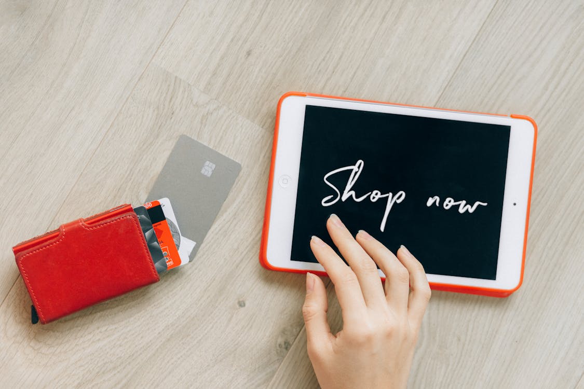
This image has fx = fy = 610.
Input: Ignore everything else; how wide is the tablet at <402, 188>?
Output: about 5 inches
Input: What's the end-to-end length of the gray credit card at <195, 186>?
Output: about 4 inches
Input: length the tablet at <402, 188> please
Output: about 8 inches
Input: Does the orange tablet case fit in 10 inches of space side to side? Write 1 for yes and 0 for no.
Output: 1
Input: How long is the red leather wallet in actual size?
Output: about 4 inches
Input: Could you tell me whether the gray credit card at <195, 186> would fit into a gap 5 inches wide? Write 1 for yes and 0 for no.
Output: 1
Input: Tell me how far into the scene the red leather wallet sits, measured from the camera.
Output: about 18 inches
